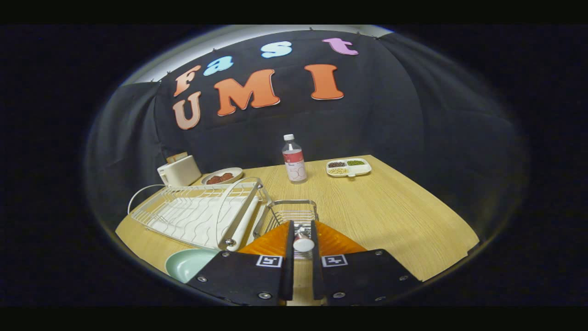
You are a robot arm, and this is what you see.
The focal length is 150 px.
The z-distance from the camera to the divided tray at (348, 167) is 53 centimeters.
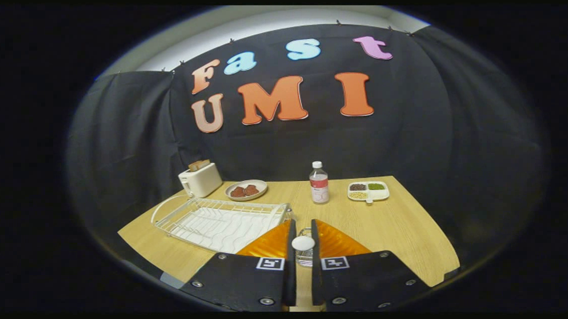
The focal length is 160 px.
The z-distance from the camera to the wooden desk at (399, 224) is 35 centimeters.
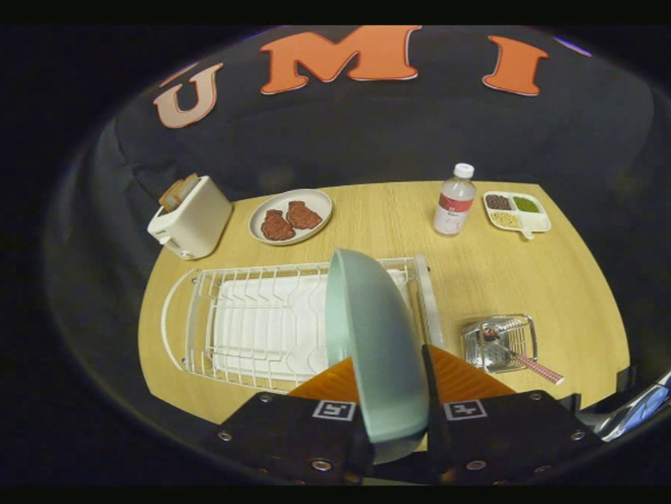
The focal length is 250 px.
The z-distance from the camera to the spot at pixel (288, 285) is 44 centimeters.
